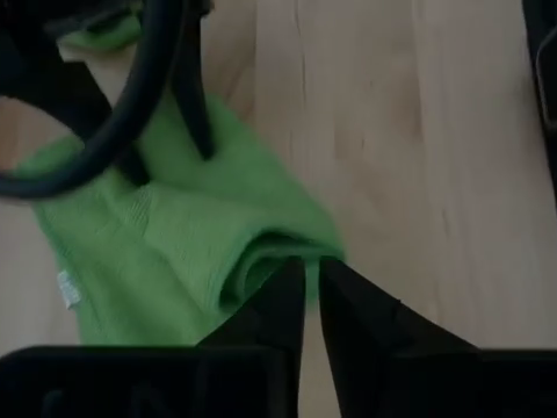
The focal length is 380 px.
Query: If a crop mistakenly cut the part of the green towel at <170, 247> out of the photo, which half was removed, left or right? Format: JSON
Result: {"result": "left"}
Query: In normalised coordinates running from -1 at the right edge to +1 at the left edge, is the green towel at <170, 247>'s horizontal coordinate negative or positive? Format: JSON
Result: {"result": "positive"}
